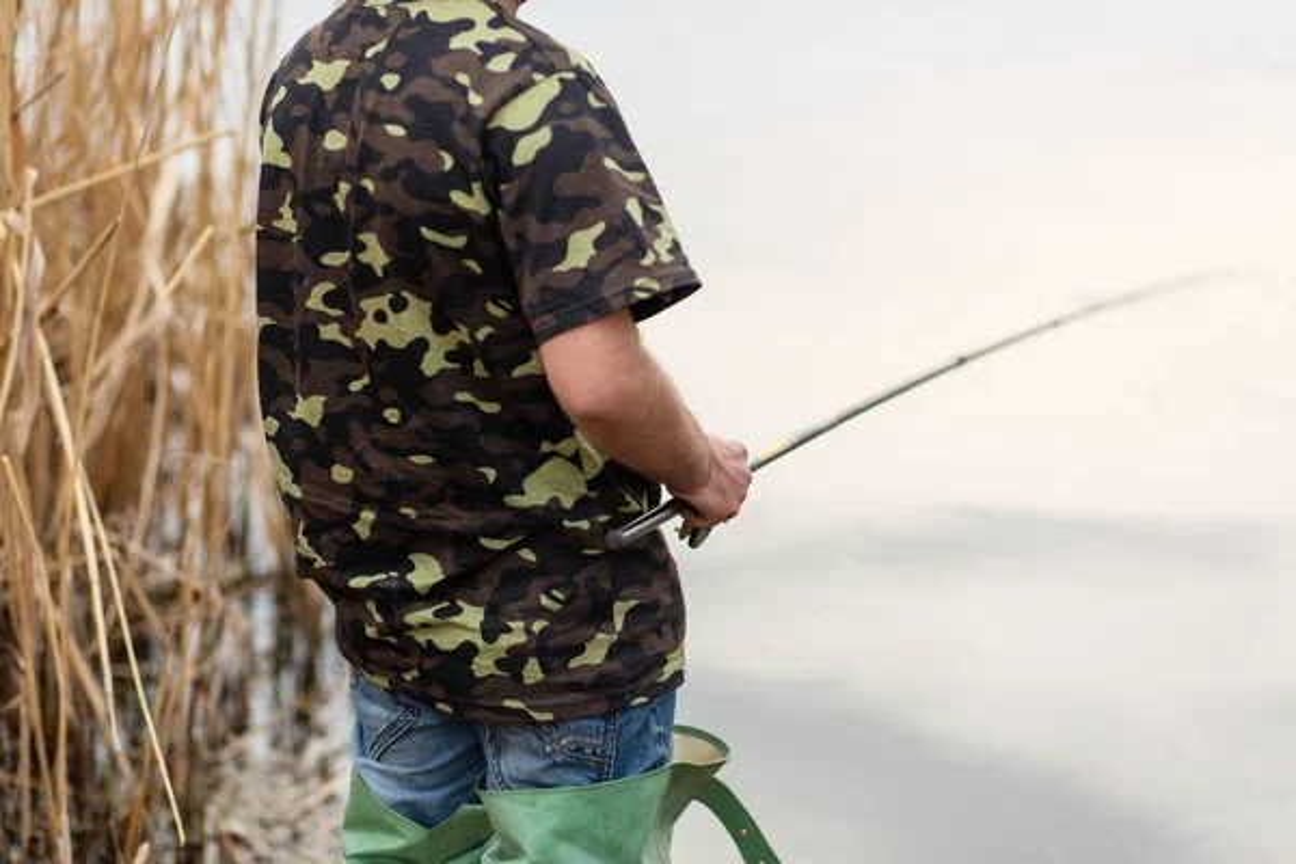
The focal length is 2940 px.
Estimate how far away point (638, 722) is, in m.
3.39
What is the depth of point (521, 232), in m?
3.11
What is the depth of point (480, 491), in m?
3.29
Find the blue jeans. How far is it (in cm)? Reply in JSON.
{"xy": [497, 752], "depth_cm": 343.0}
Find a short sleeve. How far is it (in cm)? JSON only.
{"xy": [582, 208], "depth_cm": 308.9}
